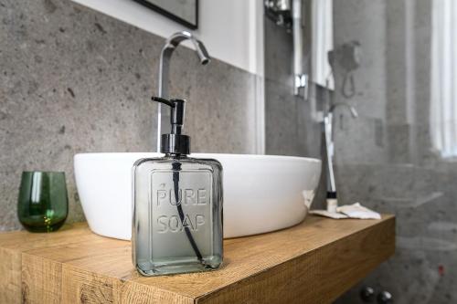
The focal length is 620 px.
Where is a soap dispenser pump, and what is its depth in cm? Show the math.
Pixel: (177, 206)
Opposite edges: (175, 100), (177, 272)
Size in the image = sqrt((177 - 175)^2 + (272 - 100)^2) = 172 px
Real size: about 19.4 cm
Distance from the camera = focal length * real size / size in the image = 620 * 19.4 / 172 = 69.9 cm
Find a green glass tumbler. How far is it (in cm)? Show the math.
Pixel: (43, 201)
Opposite edges: (41, 231), (44, 172)
Size in the image = sqrt((44 - 41)^2 + (231 - 172)^2) = 59 px
Real size: about 8.7 cm
Distance from the camera = focal length * real size / size in the image = 620 * 8.7 / 59 = 91.4 cm
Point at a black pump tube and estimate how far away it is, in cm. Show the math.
Pixel: (181, 212)
Opposite edges: (172, 163), (200, 262)
Size in the image = sqrt((200 - 172)^2 + (262 - 163)^2) = 103 px
Real size: about 11.7 cm
Distance from the camera = focal length * real size / size in the image = 620 * 11.7 / 103 = 70.4 cm
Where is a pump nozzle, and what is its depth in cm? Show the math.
Pixel: (176, 126)
Opposite edges: (172, 99), (176, 153)
Size in the image = sqrt((176 - 172)^2 + (153 - 99)^2) = 54 px
Real size: about 6.2 cm
Distance from the camera = focal length * real size / size in the image = 620 * 6.2 / 54 = 71.2 cm
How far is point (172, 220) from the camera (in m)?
0.69
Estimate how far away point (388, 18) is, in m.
1.53
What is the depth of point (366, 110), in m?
1.58
